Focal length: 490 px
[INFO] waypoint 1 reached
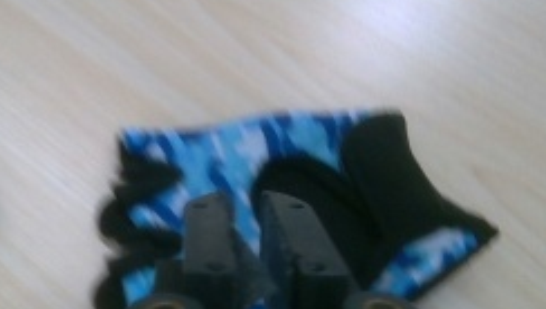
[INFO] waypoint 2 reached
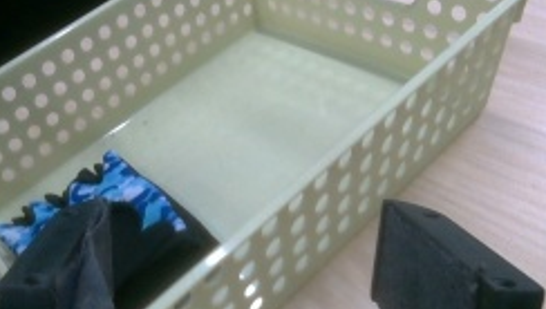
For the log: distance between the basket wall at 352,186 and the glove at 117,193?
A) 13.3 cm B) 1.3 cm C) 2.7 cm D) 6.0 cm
A
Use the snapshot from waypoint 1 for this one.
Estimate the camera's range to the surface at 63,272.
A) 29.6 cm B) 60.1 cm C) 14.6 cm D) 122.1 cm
C
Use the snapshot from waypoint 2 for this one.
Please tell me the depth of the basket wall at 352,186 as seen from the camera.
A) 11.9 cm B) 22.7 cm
B
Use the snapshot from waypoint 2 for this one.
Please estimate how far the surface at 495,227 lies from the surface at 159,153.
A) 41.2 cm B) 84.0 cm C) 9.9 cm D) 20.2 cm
D
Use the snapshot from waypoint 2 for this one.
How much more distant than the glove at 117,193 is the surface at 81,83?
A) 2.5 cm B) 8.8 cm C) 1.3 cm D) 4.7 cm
D
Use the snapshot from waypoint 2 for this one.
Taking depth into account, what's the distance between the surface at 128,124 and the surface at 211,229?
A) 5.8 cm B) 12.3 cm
B
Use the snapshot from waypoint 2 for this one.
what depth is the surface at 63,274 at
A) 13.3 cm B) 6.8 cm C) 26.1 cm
B
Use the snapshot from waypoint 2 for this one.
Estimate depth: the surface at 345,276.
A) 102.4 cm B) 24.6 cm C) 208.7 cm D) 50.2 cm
B
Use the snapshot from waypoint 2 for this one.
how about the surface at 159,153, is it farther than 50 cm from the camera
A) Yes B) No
B
